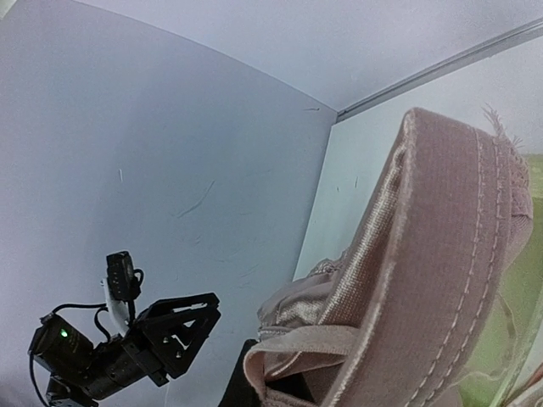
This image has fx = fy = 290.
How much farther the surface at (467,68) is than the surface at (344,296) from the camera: 29.7 centimetres.
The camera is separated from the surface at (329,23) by 47.9 centimetres.
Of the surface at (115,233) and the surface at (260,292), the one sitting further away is the surface at (260,292).
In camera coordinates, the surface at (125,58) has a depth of 57.7 centimetres.
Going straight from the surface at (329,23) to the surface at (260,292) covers 60.4 centimetres.
